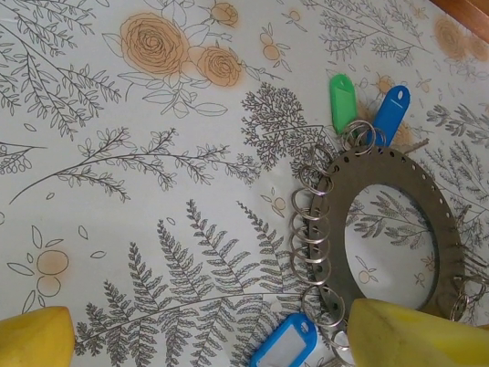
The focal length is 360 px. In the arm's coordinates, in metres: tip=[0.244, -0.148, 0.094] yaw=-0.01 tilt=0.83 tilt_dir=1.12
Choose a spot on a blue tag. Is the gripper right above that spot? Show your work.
Blue tag: at (290, 344)
Spot straight below the gripper: (137, 310)
Error right in the picture ≈ 0.082 m
Error up in the picture ≈ -0.020 m
Picture right, in the arm's axes = (cos(yaw), sin(yaw)) = (cos(-0.01), sin(-0.01)) = (1.000, -0.010)
Picture up, in the arm's axes = (-sin(yaw), cos(yaw)) = (0.010, 1.000)
Move = error right · picture right + error up · picture up = 0.082 · (1.000, -0.010) + (-0.020) · (0.010, 1.000) = (0.082, -0.021) m
New position = tip + move = (0.244, -0.148) + (0.082, -0.021) = (0.326, -0.169) m
Distance to move = √(0.082² + (-0.021)²) = 0.085 m
Lined up (within 0.02 m)? 0.085 ≥ 0.02, so no
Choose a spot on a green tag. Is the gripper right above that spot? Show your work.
Green tag: at (343, 102)
Spot straight below the gripper: (137, 310)
Error right in the picture ≈ 0.137 m
Error up in the picture ≈ 0.131 m
Picture right, in the arm's axes = (cos(yaw), sin(yaw)) = (cos(-0.01), sin(-0.01)) = (1.000, -0.010)
Picture up, in the arm's axes = (-sin(yaw), cos(yaw)) = (0.010, 1.000)
Move = error right · picture right + error up · picture up = 0.137 · (1.000, -0.010) + 0.131 · (0.010, 1.000) = (0.138, 0.130) m
New position = tip + move = (0.244, -0.148) + (0.138, 0.130) = (0.382, -0.018) m
Distance to move = √(0.138² + 0.130²) = 0.190 m
Lined up (within 0.02 m)? 0.190 ≥ 0.02, so no
